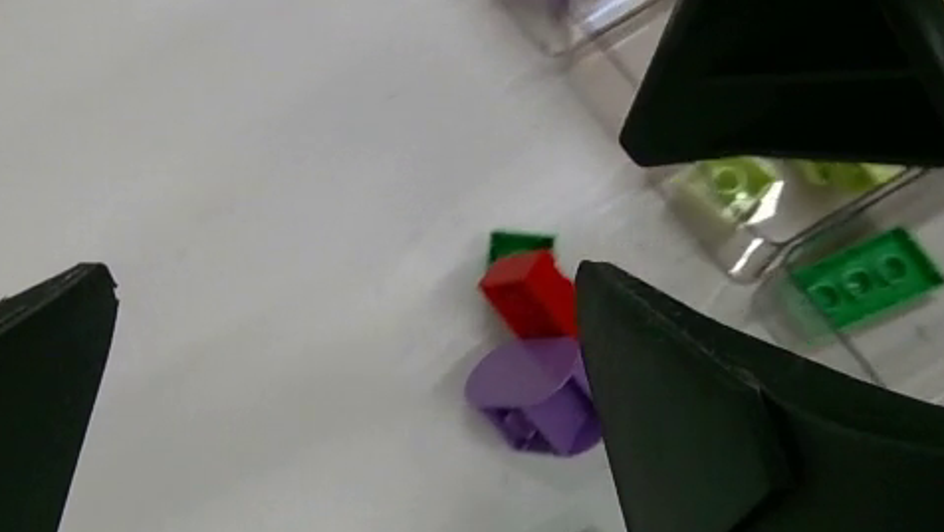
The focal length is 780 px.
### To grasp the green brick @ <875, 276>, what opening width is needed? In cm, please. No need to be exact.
3 centimetres

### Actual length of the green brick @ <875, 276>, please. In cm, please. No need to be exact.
6 centimetres

